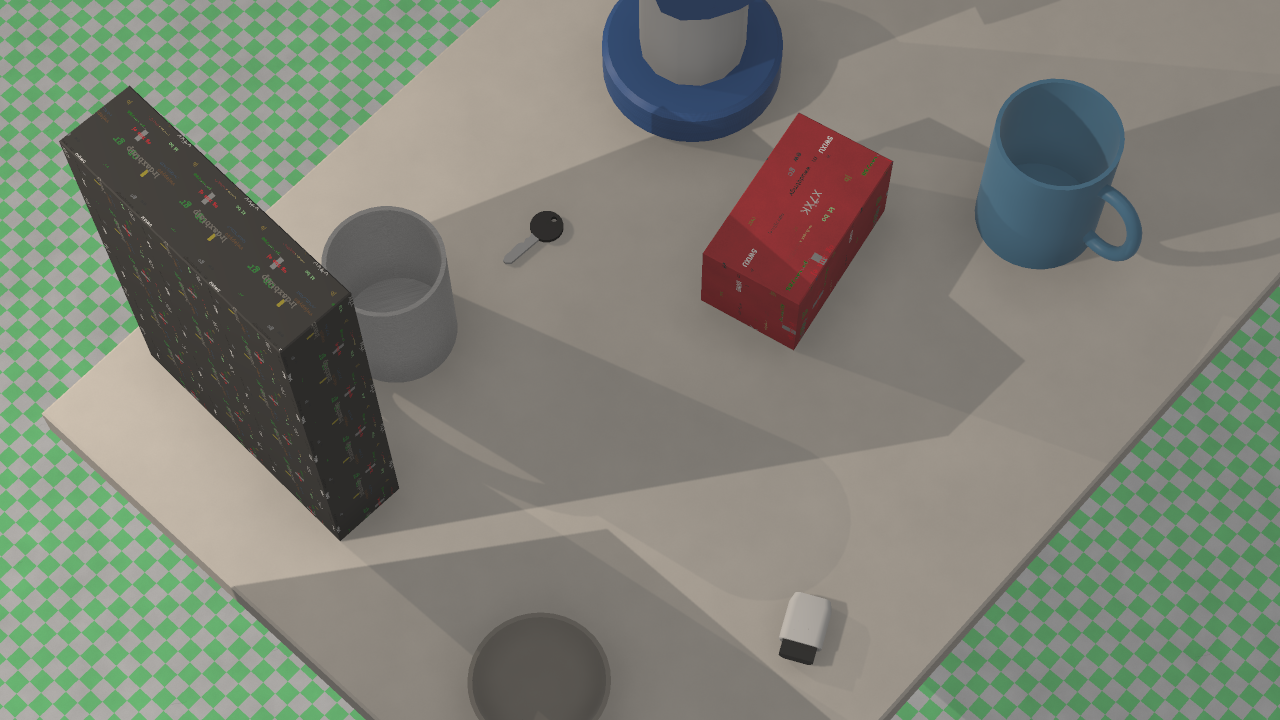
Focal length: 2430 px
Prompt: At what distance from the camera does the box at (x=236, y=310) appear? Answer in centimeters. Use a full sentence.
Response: As far as I can tell, the box at (x=236, y=310) is 131 centimetres from the camera.

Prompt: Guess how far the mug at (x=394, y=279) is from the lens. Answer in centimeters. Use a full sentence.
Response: Measured from the camera, the mug at (x=394, y=279) is 162 centimetres away.

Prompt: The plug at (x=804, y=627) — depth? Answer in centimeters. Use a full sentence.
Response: In this image, the depth of the plug at (x=804, y=627) is roughly 151 centimetres.

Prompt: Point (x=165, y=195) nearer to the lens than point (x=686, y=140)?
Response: yep

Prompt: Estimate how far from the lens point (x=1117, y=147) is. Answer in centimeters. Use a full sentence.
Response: The camera sees point (x=1117, y=147) at a depth of 155 centimetres.

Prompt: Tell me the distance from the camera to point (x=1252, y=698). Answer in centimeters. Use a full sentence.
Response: Relative to the camera, point (x=1252, y=698) sits at a depth of 227 centimetres.

